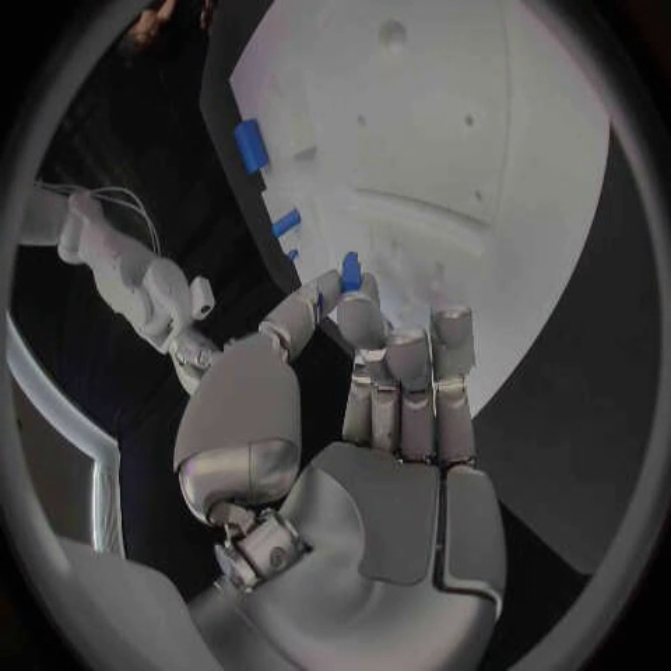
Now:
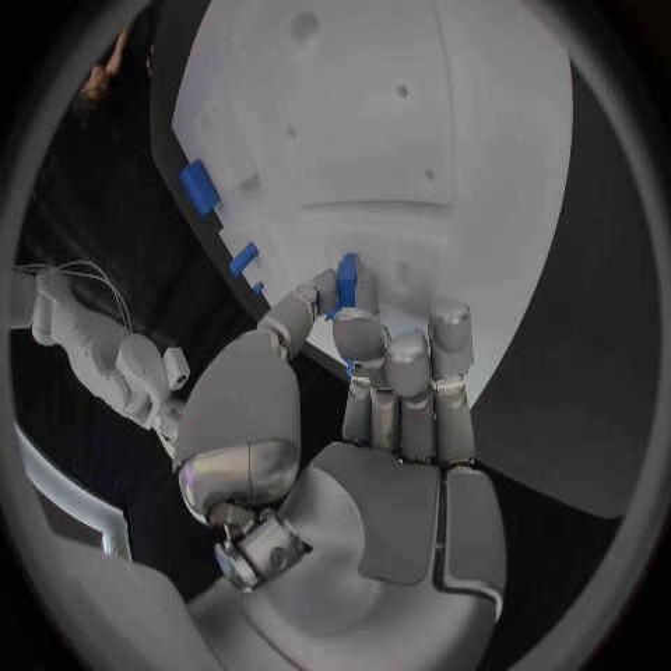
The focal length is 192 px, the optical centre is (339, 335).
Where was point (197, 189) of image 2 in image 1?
[249, 147]
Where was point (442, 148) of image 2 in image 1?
[491, 177]
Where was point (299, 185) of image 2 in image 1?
[357, 169]
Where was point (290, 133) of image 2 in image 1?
[359, 121]
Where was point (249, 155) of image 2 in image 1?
[310, 129]
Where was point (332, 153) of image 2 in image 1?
[394, 150]
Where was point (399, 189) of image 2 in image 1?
[448, 199]
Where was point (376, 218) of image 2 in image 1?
[423, 218]
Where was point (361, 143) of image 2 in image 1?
[423, 150]
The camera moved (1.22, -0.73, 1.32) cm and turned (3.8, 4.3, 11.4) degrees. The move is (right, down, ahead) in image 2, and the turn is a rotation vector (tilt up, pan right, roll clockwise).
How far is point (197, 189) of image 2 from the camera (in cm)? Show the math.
Same point in image 1: (249, 147)
Lens distortion: too large to triangulate
Depth by eye ≈ 17.5 cm
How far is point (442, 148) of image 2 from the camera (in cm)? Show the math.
Same point in image 1: (491, 177)
Lens distortion: too large to triangulate
Depth by eye ≈ 5.6 cm
